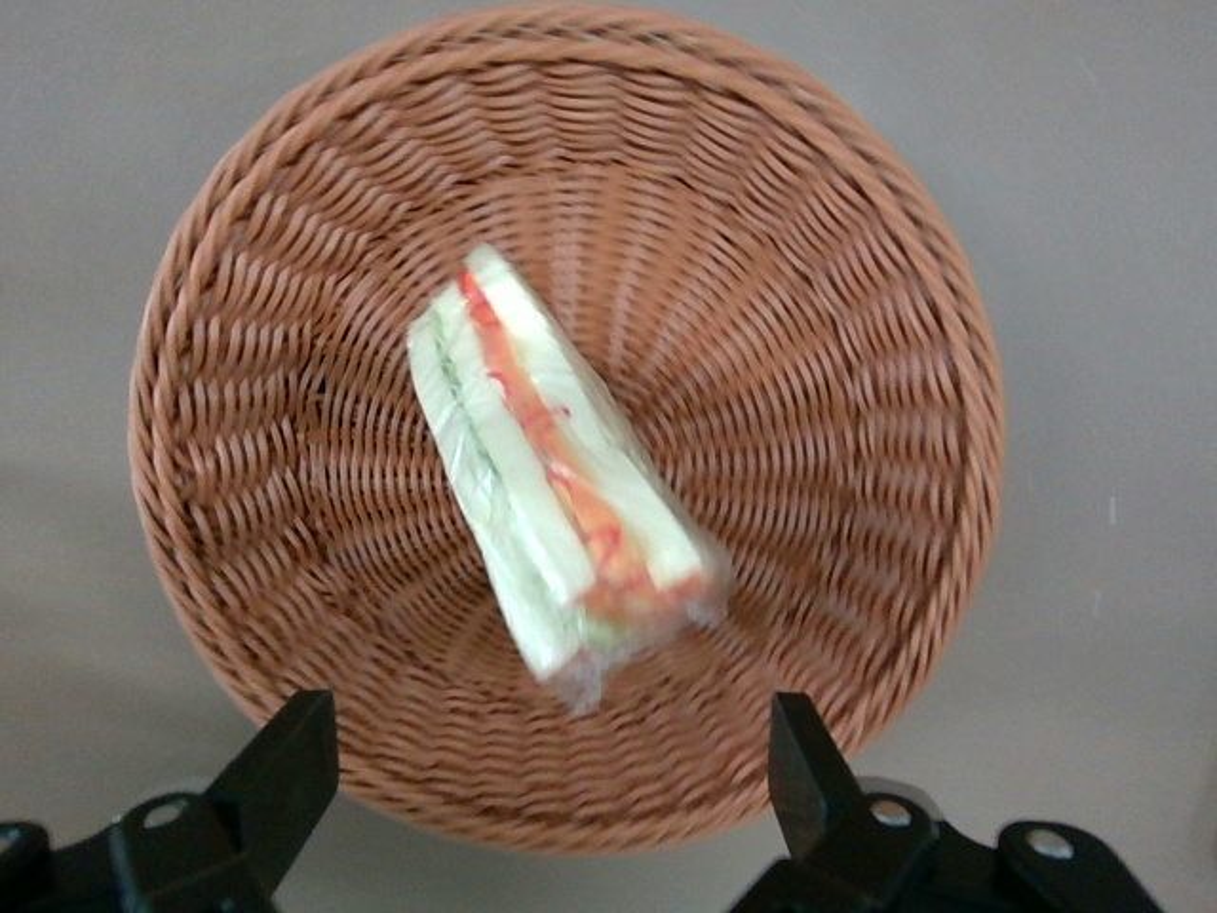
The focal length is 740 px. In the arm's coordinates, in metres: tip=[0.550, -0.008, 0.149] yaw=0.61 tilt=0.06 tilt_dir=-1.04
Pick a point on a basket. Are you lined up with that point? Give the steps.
Basket: pixel (856, 381)
Going straight down, the gripper lands at: (563, 672)
Error right in the picture ≈ 0.105 m
Error up in the picture ≈ 0.055 m
Picture right, in the arm's axes = (cos(yaw), sin(yaw)) = (cos(0.61), sin(0.61)) = (0.820, 0.573)
Picture up, in the arm's axes = (-sin(yaw), cos(yaw)) = (-0.573, 0.820)
Move = error right · picture right + error up · picture up = 0.105 · (0.820, 0.573) + 0.055 · (-0.573, 0.820) = (0.055, 0.105) m
Target = tip + move = (0.550, -0.008) + (0.055, 0.105) = (0.605, 0.097) m
Distance to move = √(0.055² + 0.105²) = 0.119 m
Lined up (within 0.02 m)? 0.119 ≥ 0.02, so no
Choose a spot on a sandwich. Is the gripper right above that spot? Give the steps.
Sandwich: pixel (561, 503)
Going straight down, the gripper lands at: (563, 672)
Error right in the picture ≈ -0.001 m
Error up in the picture ≈ 0.037 m
Picture right, in the arm's axes = (cos(yaw), sin(yaw)) = (cos(0.61), sin(0.61)) = (0.820, 0.573)
Picture up, in the arm's axes = (-sin(yaw), cos(yaw)) = (-0.573, 0.820)
Move = error right · picture right + error up · picture up = -0.001 · (0.820, 0.573) + 0.037 · (-0.573, 0.820) = (-0.022, 0.030) m
Target = tip + move = (0.550, -0.008) + (-0.022, 0.030) = (0.528, 0.022) m
Distance to move = √((-0.022)² + 0.030²) = 0.037 m
Lined up (within 0.02 m)? 0.037 ≥ 0.02, so no
